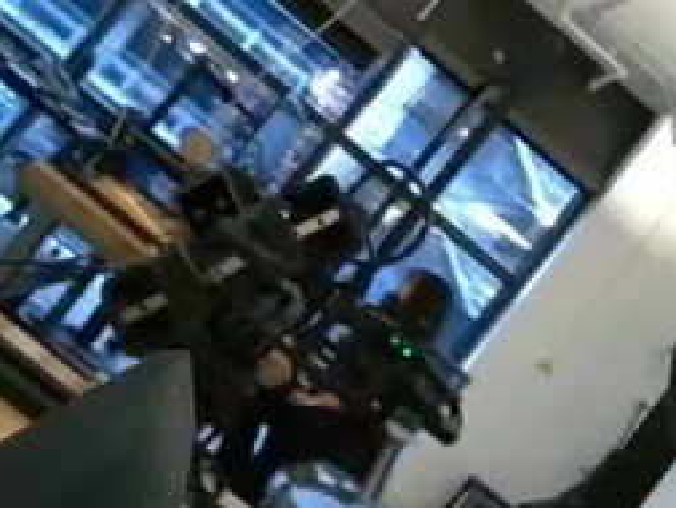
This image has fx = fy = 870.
Q: what depth is the point at (522,86) at
A: Approximately 4.85 meters.
Q: What's the z-distance of the point at (68,188) from the camera?
A: Estimated at 2.02 meters.
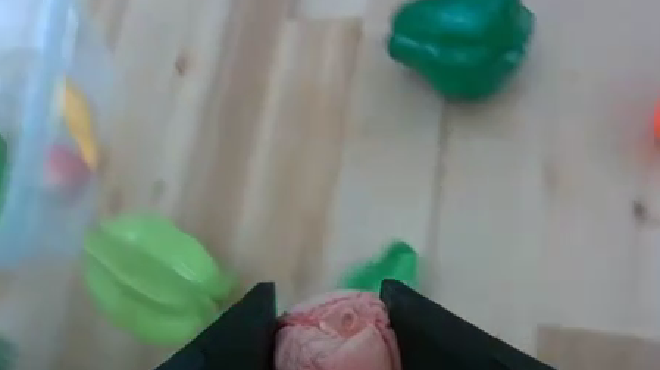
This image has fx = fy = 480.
Q: what depth is the point at (554,134) at
A: Approximately 0.21 meters.
Q: What's the z-distance of the point at (302,8) from the camera?
A: Estimated at 0.27 meters.
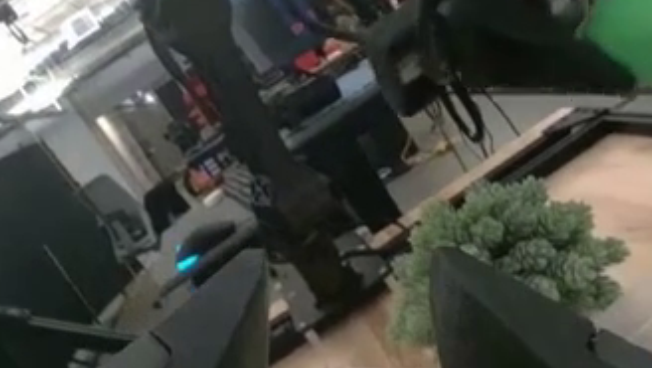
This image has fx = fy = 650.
Q: what depth is the point at (637,116) at
A: Approximately 0.72 meters.
Q: What's the z-distance of the point at (529,271) from the camera?
A: Estimated at 0.38 meters.
